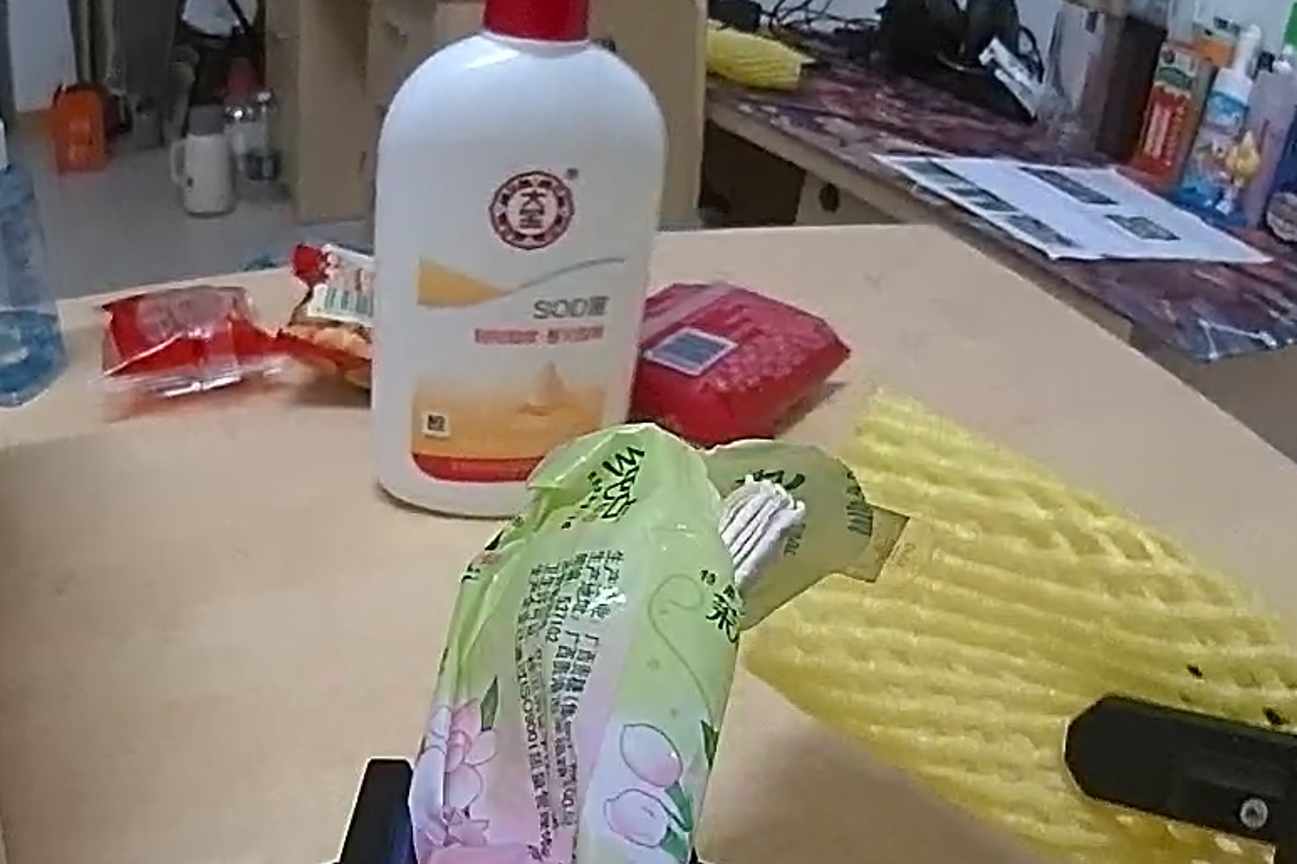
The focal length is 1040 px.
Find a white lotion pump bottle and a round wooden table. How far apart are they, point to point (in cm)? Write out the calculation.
White lotion pump bottle: pixel (519, 297), depth ≈ 27.9 cm
Round wooden table: pixel (205, 599), depth ≈ 28.6 cm
Offset in the image plane ≈ 12.2 cm
Depth offset = 28.6 - 27.9 = 0.7 cm
Straight-line distance = √(offset in the image plane² + depth offset²) = √(12.2² + 0.7²) = 12.2 cm
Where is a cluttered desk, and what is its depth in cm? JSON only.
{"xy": [1061, 197], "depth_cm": 74.4}
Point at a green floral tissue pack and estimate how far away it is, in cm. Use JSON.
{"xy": [583, 700], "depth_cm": 9.9}
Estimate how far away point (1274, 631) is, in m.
0.143
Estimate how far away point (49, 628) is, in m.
0.269
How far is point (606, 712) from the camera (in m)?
0.098
